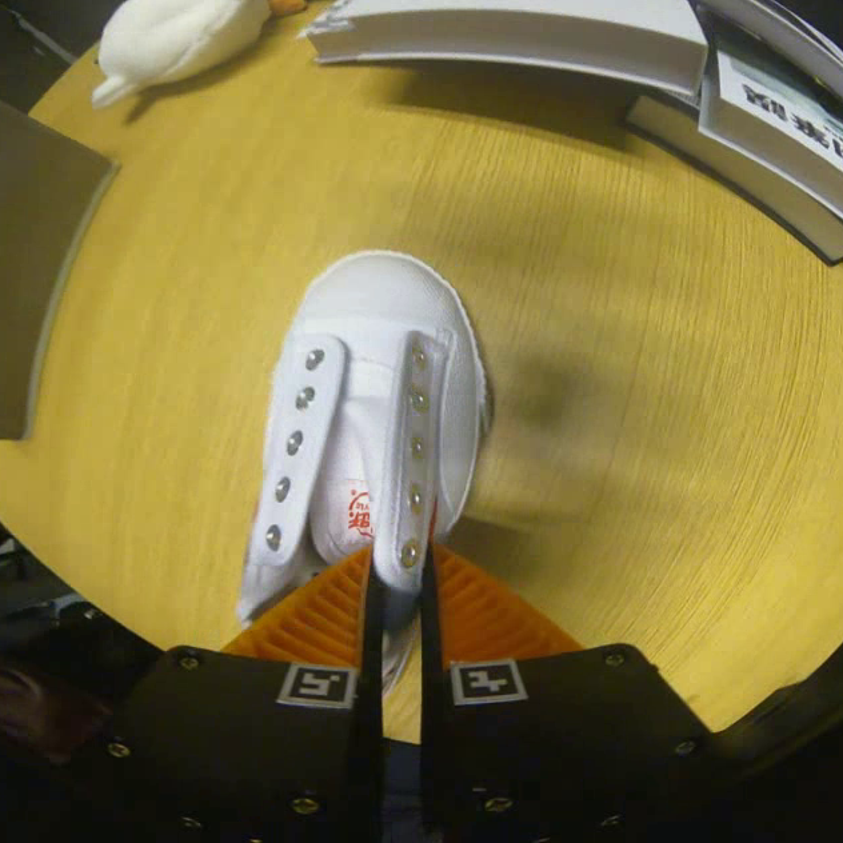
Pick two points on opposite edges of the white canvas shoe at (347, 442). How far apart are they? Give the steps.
Actual size ~ 7.9 cm
Edges: (266, 430), (476, 463)
Size in the image = sqrt((476 - 266)**2 + (463 - 430)**2) = 213 px
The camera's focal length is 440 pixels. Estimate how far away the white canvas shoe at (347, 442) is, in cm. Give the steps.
Depth = focal length * actual size / size in the image = 440 * 7.9 / 213 = 16.3 cm
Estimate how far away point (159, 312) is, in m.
0.237
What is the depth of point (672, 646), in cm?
15.8
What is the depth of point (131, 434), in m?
0.233
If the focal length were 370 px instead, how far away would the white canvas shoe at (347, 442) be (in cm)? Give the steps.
Depth = focal length * actual size / size in the image = 370 * 7.9 / 213 = 13.7 cm
